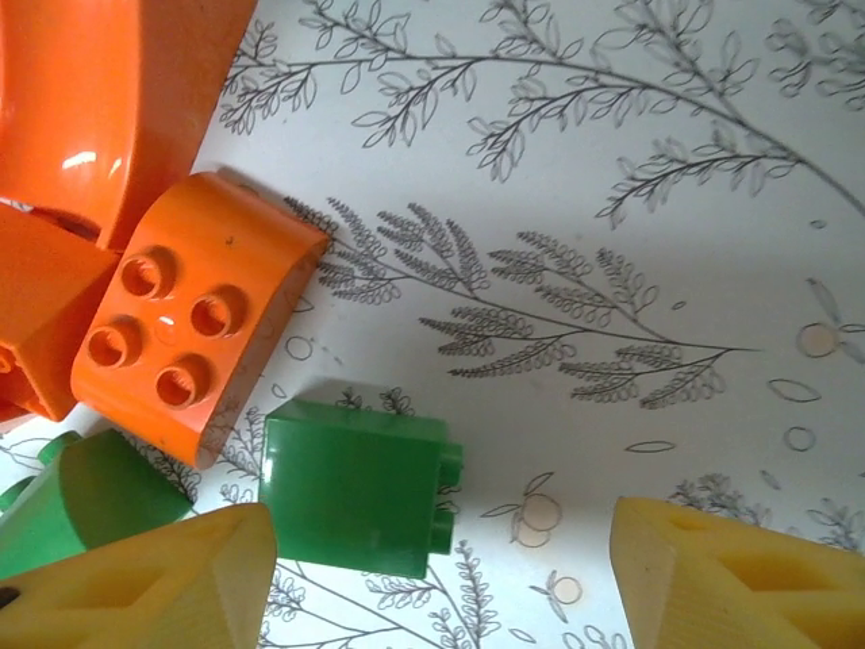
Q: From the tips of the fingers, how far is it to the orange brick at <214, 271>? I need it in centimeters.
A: 7 cm
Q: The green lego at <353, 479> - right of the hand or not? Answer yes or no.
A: no
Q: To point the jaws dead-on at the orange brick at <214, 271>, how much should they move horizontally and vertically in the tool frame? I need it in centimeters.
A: 5 cm left and 4 cm up
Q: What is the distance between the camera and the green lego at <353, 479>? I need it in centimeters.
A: 11 cm
